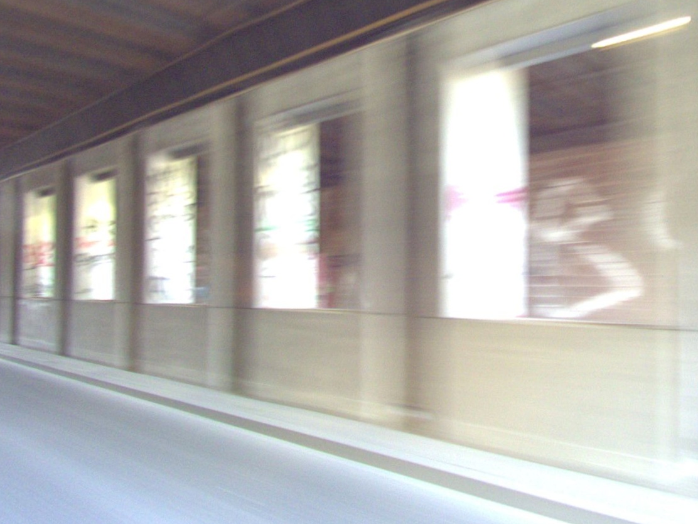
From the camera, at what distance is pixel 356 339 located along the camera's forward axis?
21.4 feet

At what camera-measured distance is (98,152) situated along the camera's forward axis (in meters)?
11.9

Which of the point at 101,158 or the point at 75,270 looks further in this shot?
the point at 75,270

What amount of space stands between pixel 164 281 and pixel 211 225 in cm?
201

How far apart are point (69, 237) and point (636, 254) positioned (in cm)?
1069

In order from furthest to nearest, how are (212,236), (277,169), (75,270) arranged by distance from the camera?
(75,270) → (212,236) → (277,169)

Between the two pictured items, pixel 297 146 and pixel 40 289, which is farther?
pixel 40 289

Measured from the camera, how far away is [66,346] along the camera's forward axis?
13136 millimetres

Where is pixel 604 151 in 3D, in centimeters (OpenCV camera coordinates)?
(466, -195, 1092)

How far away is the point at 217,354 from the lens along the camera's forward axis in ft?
28.1

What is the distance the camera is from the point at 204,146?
9.44 meters

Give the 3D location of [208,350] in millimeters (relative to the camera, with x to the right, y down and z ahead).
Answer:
(-1850, 1155, 8759)

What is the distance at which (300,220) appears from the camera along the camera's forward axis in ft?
26.4

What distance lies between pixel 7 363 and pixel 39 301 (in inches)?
66.4

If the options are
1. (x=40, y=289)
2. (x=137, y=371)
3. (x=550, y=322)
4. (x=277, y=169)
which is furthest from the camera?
(x=40, y=289)

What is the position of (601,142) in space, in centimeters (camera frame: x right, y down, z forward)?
(449, -207, 1065)

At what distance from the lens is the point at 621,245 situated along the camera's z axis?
10704 mm

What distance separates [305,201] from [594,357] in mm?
4588

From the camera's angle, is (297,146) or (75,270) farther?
(75,270)

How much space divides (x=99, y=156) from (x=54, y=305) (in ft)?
11.0

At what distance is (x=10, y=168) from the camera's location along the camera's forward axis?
16.4 metres

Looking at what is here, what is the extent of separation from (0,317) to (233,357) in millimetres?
9978

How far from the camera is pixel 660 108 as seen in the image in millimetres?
4131
